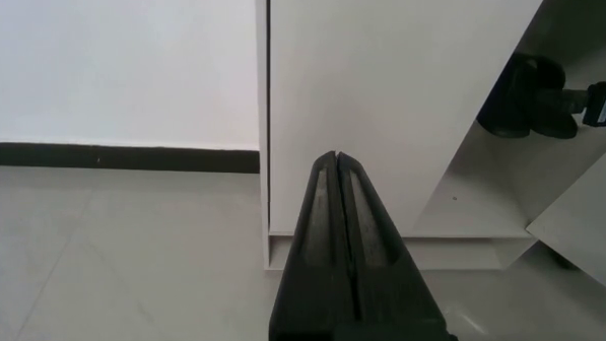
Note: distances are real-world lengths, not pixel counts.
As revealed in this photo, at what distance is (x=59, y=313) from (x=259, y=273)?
315 millimetres

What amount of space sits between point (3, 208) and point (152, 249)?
0.303 meters

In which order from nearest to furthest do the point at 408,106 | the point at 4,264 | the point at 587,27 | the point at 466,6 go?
the point at 466,6, the point at 408,106, the point at 587,27, the point at 4,264

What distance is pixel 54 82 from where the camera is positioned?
1.891ft

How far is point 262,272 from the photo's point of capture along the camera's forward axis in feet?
1.911

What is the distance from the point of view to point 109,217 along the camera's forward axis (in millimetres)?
628

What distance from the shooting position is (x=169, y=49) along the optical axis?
0.542 metres

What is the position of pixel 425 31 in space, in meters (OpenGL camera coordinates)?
(0.104, 0.118, -0.279)

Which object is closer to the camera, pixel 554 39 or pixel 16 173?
pixel 554 39

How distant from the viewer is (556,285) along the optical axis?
2.001 feet

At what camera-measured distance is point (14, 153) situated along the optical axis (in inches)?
26.13

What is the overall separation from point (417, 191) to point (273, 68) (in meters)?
0.250

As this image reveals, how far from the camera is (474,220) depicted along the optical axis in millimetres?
533

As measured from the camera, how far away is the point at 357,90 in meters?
0.316

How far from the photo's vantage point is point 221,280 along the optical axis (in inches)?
22.34

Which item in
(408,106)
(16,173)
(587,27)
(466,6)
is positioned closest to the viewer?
(466,6)

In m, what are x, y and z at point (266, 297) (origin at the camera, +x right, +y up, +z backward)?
(-0.062, -0.215, -0.554)

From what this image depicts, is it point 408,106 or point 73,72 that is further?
point 73,72

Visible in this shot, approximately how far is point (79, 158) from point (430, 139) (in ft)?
2.215

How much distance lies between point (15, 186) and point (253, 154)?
472 mm

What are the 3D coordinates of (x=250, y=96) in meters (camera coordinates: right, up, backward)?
(-0.096, 0.134, -0.605)

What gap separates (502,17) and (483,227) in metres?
0.361

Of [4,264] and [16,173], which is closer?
[4,264]
